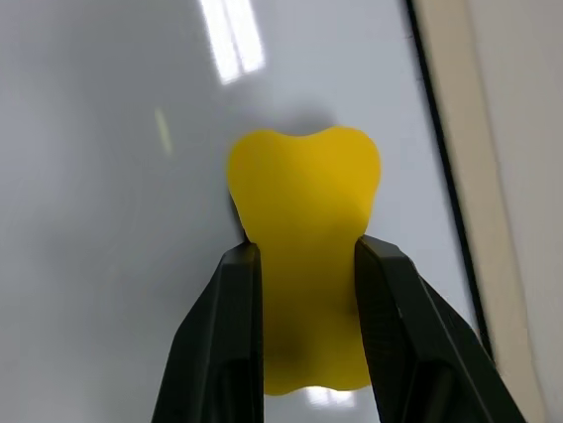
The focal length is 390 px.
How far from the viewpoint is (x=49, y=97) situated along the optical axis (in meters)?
0.100

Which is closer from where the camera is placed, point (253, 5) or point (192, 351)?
point (192, 351)

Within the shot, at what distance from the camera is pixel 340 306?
0.315 feet

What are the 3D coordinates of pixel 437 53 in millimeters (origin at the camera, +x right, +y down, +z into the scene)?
(44, -44, 111)

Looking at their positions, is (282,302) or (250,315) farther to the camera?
(282,302)

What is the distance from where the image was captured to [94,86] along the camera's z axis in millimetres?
102

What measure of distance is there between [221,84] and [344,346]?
7.6 centimetres

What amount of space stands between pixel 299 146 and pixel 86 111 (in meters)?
0.058

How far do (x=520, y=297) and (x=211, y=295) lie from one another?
104 millimetres

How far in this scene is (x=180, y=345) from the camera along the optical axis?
65mm

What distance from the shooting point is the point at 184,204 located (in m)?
0.109

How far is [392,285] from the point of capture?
7.4 cm

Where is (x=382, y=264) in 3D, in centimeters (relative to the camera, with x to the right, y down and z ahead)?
(2.0, 1.1, 7.9)

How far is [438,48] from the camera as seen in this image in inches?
4.35

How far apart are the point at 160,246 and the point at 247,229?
3.1 centimetres

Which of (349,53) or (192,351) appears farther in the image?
(349,53)

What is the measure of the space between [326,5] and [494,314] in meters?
0.106

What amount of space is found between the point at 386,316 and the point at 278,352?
0.032 m

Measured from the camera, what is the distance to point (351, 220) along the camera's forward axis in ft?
0.312

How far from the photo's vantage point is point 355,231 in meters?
0.096

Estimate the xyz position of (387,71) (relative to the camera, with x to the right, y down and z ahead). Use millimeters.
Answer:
(30, -40, 113)
